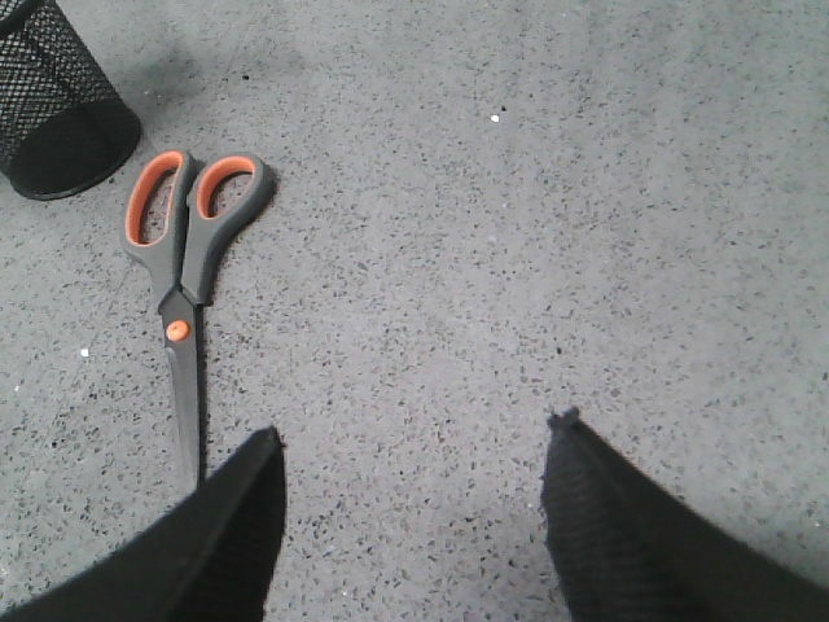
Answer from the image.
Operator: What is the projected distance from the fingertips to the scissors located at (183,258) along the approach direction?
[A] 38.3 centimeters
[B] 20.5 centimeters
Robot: [B]
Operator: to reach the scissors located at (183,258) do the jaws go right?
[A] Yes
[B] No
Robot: [B]
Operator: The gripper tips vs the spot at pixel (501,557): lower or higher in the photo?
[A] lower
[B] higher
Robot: [B]
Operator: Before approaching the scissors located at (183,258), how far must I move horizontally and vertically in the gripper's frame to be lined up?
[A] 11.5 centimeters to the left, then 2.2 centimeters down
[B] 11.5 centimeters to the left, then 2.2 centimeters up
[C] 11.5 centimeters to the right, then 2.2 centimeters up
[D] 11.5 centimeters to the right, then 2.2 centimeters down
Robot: [A]
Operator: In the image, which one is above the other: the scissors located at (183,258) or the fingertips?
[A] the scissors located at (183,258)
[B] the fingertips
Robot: [A]
